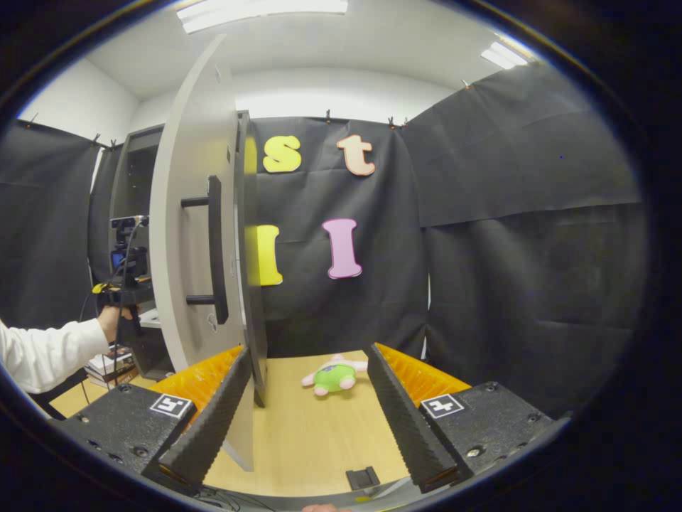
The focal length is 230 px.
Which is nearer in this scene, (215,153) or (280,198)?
(215,153)

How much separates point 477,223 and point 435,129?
55.4 cm

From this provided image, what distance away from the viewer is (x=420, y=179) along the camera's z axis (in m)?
1.079

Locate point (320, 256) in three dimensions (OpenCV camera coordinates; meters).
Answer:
(-0.094, 0.002, 1.057)

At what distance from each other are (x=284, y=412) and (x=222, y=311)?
1.949 feet

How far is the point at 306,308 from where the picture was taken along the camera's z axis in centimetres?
104.5

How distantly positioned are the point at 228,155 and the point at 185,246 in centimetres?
31.7

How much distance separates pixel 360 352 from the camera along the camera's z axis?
3.335 ft

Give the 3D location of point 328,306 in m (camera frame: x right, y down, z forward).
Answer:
(-0.056, 0.276, 1.065)

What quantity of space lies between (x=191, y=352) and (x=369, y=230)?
1003 mm

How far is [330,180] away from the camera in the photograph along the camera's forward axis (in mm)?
1068

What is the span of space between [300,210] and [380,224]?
0.399 meters

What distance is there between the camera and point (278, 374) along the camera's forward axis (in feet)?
2.511

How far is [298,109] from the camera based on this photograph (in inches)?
43.26

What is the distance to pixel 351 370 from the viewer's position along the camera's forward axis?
0.667 metres

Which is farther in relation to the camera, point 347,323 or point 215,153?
point 347,323

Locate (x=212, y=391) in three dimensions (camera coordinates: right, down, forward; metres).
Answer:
(-0.060, 0.076, 0.079)

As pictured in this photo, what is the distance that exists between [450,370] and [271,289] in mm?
1033

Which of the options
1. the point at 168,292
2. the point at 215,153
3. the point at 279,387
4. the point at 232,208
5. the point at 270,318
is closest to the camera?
the point at 168,292

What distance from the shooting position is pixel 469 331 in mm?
871

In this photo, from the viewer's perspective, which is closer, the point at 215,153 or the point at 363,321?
the point at 215,153

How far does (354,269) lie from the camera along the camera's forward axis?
3.506ft

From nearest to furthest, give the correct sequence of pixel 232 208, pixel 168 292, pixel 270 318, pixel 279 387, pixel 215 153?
pixel 168 292 → pixel 215 153 → pixel 232 208 → pixel 279 387 → pixel 270 318
